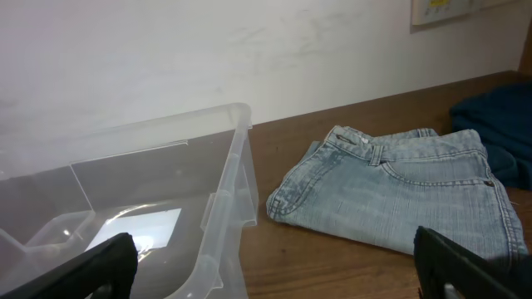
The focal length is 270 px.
**The pocket denim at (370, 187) right of the gripper?**
Yes.

**Is the gripper going to be short of the pocket denim even after moving 0.4 m in the direction it points?**
No.

